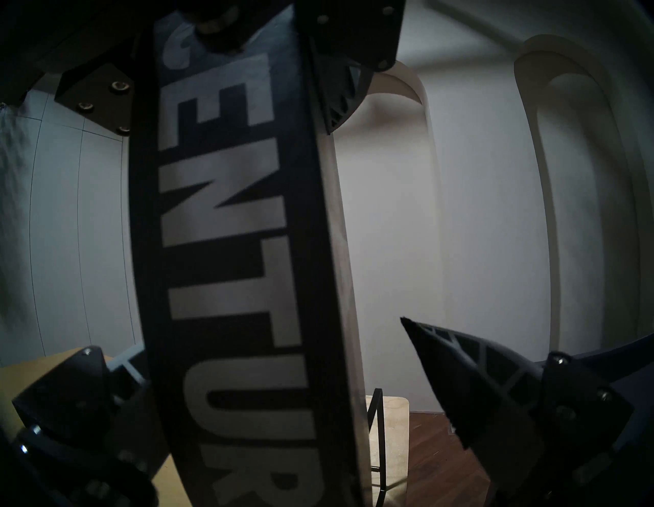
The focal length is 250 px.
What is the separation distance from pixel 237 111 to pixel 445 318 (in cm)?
156.1

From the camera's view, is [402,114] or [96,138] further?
[96,138]

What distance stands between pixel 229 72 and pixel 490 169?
1.417 metres

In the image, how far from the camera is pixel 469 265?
118.0 cm

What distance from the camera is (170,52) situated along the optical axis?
6.2cm

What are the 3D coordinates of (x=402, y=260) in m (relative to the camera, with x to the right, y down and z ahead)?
(0.470, 0.051, 1.464)

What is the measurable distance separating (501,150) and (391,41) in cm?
142.1

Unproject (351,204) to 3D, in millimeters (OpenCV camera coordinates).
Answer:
(179, -301, 1561)

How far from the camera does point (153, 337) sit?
6.3cm

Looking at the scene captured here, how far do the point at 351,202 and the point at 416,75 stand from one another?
806 millimetres

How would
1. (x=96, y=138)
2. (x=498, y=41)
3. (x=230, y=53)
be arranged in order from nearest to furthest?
(x=230, y=53)
(x=498, y=41)
(x=96, y=138)

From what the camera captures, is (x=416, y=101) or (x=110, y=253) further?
(x=110, y=253)

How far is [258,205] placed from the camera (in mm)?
61

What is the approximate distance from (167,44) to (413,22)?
1.844m

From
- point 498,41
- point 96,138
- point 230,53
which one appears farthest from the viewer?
point 96,138

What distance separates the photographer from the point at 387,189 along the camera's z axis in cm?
148.4

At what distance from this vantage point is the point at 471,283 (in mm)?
1177

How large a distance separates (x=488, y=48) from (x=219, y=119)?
1.778m

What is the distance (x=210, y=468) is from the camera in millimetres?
63

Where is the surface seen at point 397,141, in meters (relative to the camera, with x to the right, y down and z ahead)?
(0.448, -0.672, 1.459)

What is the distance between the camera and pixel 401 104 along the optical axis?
4.756 feet

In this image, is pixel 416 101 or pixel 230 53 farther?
pixel 416 101

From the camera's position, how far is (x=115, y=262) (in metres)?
1.933
